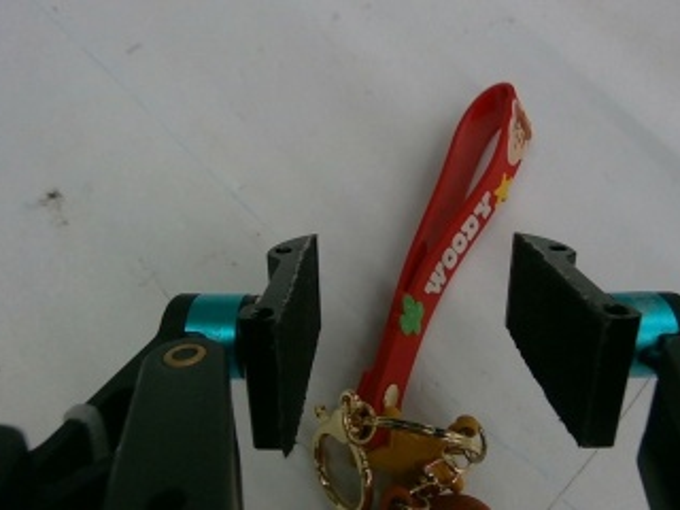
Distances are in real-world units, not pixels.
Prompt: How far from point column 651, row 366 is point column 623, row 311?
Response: 11 millimeters

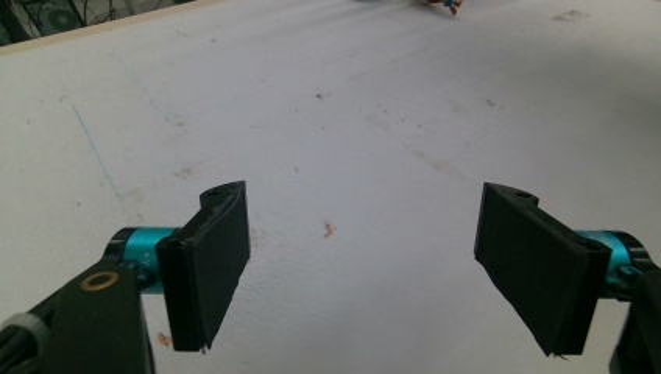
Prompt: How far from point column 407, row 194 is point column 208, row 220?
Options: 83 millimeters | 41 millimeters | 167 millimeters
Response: 167 millimeters

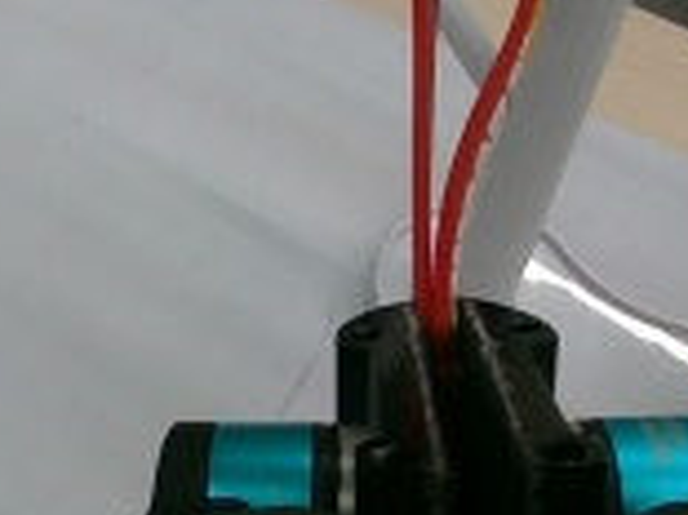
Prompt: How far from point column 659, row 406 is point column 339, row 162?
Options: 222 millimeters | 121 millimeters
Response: 121 millimeters

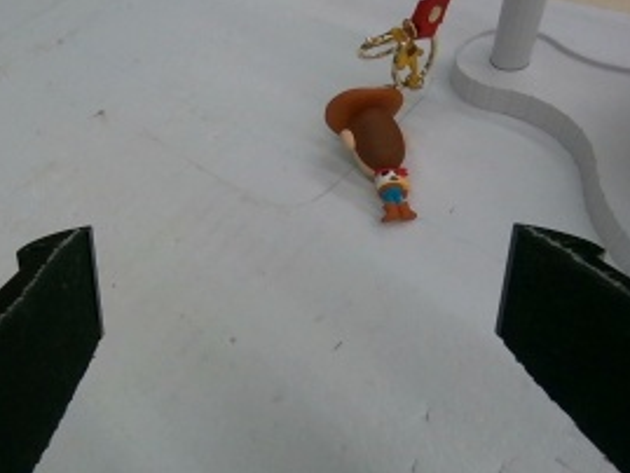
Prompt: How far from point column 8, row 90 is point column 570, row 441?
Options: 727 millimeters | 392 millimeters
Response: 392 millimeters

